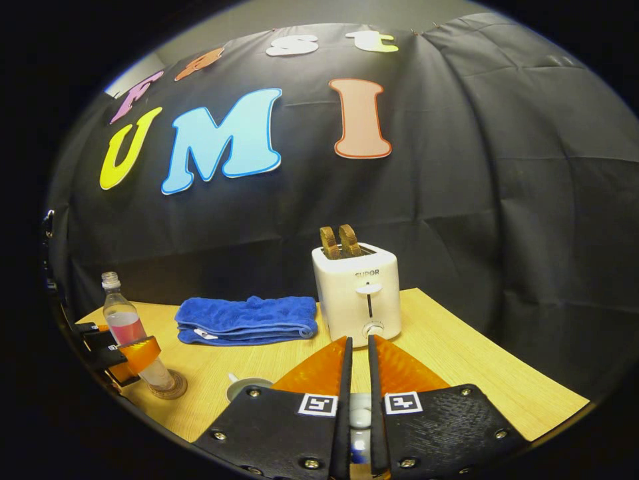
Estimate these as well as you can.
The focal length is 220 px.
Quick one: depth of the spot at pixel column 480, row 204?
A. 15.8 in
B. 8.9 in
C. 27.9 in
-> A
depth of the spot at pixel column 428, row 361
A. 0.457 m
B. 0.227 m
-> B
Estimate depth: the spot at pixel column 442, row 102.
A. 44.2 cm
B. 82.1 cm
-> A
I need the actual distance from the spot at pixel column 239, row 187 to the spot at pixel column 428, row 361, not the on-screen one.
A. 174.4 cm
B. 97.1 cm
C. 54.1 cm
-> C
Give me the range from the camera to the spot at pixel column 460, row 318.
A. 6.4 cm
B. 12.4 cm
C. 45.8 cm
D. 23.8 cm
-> C
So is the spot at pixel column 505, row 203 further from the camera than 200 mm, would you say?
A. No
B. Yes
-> B
